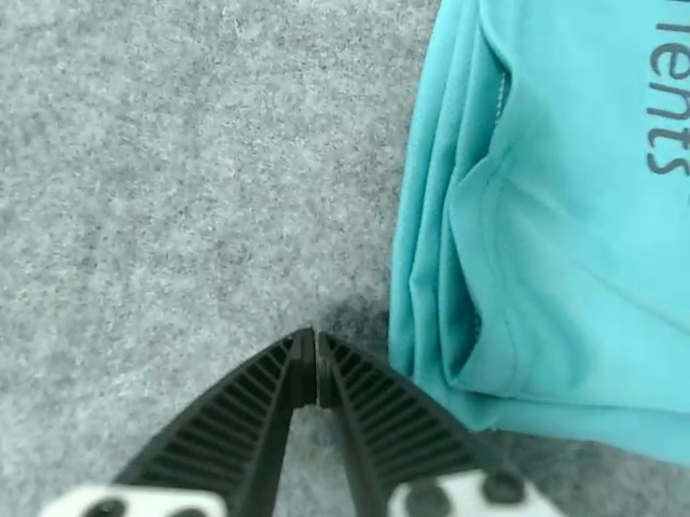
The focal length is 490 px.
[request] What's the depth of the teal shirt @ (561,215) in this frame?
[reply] 13.4 cm
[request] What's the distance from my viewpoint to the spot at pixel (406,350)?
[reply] 13.0 cm
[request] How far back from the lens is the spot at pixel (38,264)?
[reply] 14.7 cm
